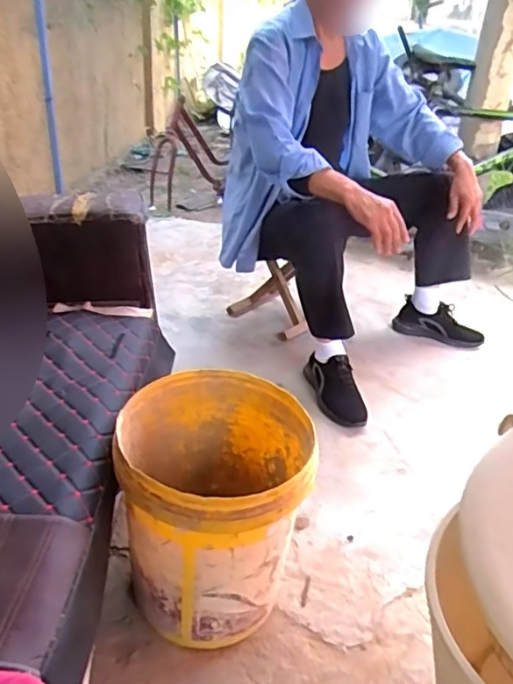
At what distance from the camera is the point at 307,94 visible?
4.726 feet

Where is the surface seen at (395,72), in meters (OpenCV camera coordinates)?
(0.406, -0.789, 1.660)

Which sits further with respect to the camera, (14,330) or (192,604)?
(14,330)

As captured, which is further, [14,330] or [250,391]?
[14,330]

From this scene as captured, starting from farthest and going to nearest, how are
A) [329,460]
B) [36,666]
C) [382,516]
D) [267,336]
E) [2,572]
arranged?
[267,336] → [329,460] → [382,516] → [2,572] → [36,666]

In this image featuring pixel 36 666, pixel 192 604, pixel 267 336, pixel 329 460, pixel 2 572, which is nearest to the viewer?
pixel 36 666

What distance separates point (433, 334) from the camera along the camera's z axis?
190.9cm

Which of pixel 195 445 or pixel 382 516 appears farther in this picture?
pixel 382 516

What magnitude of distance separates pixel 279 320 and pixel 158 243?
2.878 feet

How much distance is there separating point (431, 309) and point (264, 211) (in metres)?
0.678

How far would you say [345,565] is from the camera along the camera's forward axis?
1.115 metres

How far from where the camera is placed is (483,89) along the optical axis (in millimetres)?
2235

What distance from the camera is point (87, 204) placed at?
4.005 ft

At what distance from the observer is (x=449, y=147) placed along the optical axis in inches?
63.90

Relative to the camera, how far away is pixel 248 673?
92.0cm

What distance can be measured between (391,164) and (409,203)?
0.780 meters

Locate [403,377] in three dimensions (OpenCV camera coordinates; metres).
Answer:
(0.429, 0.103, 1.671)

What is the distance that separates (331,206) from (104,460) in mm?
877

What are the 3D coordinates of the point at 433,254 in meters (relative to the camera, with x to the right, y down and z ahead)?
(0.532, -0.264, 1.722)

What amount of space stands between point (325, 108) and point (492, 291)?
1.116m

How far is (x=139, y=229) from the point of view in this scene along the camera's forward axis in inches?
47.56

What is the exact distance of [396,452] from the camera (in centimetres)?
138.8

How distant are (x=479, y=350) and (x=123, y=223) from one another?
3.958 ft
